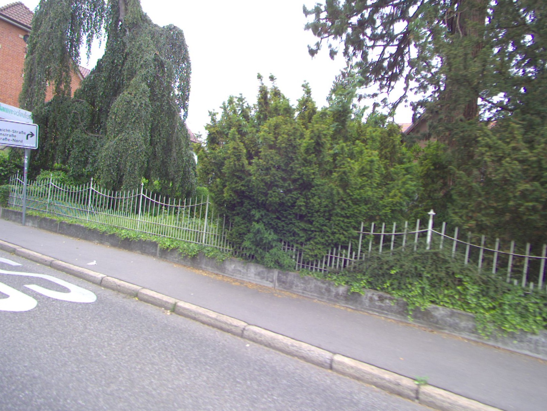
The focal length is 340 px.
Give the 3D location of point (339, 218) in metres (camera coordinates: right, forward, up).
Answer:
(1.12, 5.76, -0.22)

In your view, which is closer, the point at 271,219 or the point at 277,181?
the point at 277,181

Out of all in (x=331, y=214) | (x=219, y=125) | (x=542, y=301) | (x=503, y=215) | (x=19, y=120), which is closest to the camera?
(x=542, y=301)

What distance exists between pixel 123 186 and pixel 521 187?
11.0 m

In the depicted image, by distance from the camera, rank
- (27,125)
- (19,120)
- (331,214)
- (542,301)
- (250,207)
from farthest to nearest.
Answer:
(19,120)
(27,125)
(250,207)
(331,214)
(542,301)

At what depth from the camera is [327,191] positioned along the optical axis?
5948 mm

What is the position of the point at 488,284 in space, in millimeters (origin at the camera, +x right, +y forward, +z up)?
(2991, 4734, -1060)

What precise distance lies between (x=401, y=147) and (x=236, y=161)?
12.8 ft

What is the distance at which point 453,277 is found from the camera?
4940 millimetres

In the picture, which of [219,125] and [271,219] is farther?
[219,125]

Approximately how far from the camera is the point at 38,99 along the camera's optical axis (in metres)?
12.6

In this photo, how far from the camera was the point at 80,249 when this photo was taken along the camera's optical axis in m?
8.01

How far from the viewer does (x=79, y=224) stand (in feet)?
31.6

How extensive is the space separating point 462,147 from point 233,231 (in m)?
4.32

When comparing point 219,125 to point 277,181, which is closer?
point 277,181

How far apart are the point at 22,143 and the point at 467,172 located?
12277 millimetres

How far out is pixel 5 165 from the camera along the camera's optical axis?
16.2 m

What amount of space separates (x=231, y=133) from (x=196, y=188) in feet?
35.0

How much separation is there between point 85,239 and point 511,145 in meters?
9.82

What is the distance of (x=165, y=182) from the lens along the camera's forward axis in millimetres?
15398

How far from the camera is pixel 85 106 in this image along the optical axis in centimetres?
1535

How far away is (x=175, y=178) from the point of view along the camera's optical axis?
629 inches

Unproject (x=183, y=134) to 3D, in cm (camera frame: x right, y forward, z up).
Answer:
(-419, 1564, 314)
